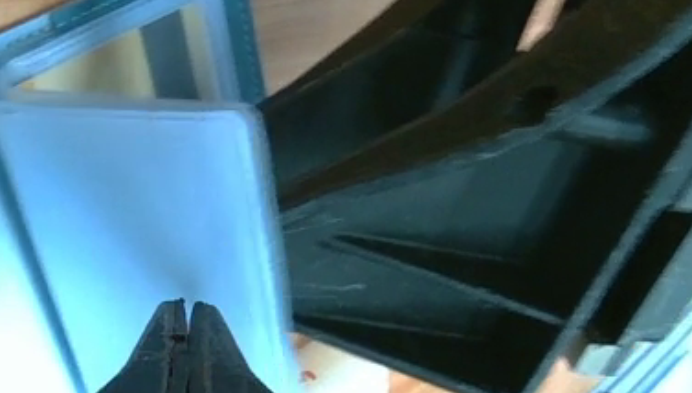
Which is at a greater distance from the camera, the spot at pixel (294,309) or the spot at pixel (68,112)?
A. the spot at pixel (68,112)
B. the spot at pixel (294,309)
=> B
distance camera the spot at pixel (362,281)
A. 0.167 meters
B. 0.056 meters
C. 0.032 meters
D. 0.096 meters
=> A
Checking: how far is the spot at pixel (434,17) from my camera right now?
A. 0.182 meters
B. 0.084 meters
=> A
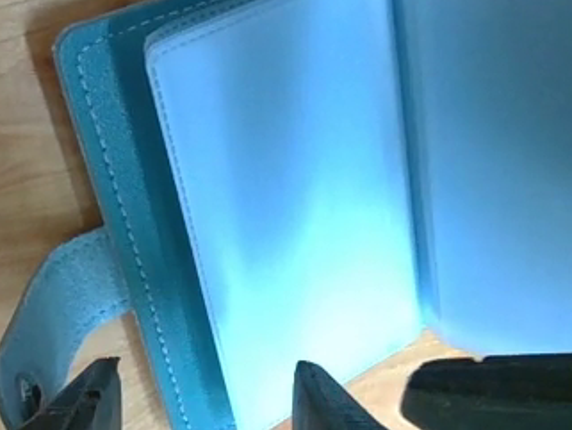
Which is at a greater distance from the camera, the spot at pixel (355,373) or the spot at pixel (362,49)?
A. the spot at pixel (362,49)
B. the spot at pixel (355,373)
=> B
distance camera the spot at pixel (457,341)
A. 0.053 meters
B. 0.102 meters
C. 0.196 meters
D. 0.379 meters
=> C
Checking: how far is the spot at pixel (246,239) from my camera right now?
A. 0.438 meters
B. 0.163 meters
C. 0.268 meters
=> B
